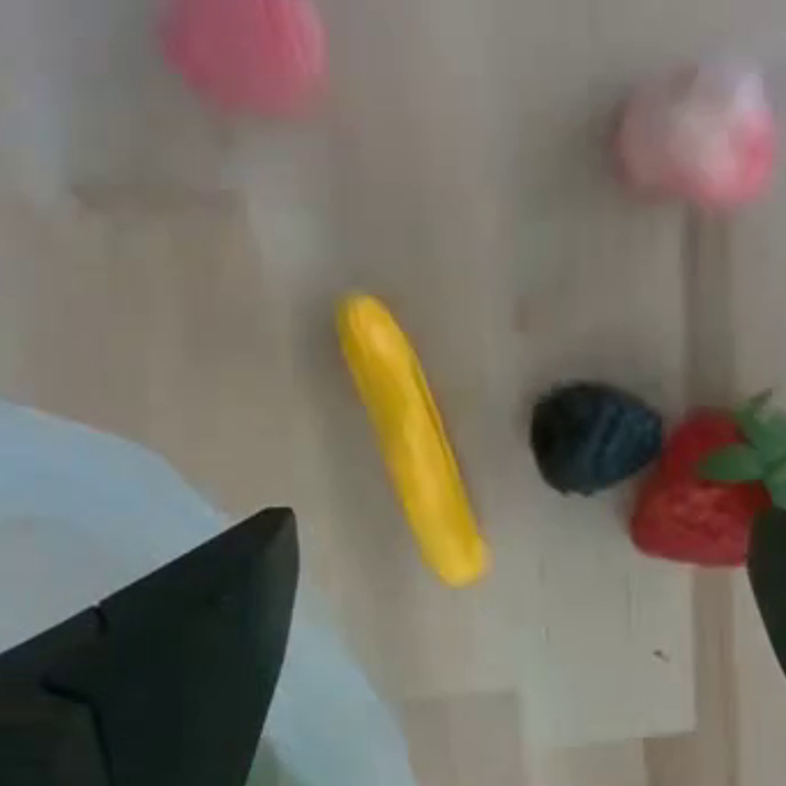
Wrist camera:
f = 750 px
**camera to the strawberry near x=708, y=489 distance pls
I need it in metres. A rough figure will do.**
0.16 metres.

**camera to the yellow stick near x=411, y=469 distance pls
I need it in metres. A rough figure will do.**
0.17 metres.

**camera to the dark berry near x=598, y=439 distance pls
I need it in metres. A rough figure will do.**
0.16 metres.

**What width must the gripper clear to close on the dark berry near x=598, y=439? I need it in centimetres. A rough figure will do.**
3 centimetres.

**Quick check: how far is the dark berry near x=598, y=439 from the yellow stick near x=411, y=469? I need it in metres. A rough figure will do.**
0.04 metres.

